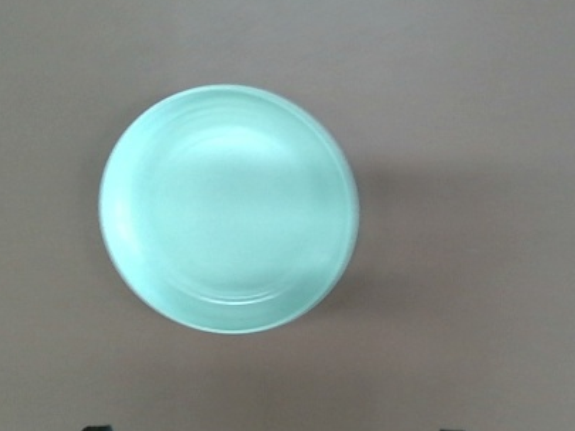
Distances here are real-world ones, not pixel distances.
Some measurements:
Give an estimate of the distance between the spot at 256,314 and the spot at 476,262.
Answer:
18.9 cm.
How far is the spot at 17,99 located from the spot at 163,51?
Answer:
12.3 cm.
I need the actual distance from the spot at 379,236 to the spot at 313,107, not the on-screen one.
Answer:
11.8 cm.
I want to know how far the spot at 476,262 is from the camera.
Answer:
45.2 cm.
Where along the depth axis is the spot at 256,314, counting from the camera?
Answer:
45.4 cm.
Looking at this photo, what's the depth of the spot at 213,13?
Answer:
42.3 cm.
